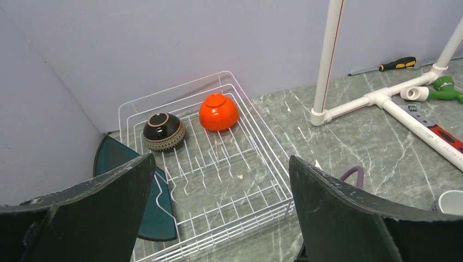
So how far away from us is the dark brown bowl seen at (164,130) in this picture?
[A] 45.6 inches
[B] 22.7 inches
B
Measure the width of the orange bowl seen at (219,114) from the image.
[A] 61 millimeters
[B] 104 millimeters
B
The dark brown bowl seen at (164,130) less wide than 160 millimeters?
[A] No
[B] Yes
B
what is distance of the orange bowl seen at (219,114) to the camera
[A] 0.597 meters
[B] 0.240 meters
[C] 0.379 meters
A
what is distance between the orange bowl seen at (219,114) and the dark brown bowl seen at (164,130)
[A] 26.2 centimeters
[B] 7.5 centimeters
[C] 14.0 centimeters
C
